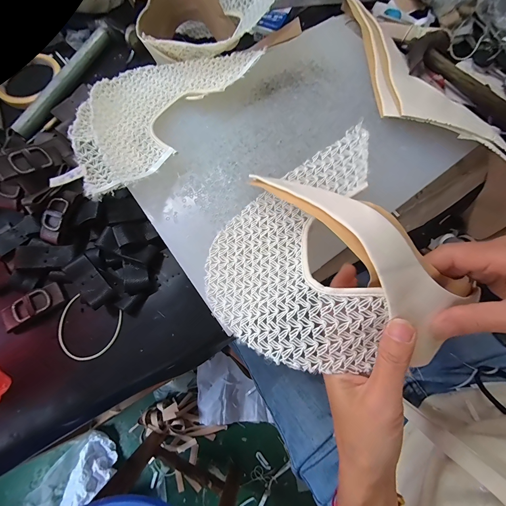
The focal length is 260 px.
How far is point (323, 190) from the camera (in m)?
0.168
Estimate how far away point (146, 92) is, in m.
0.277
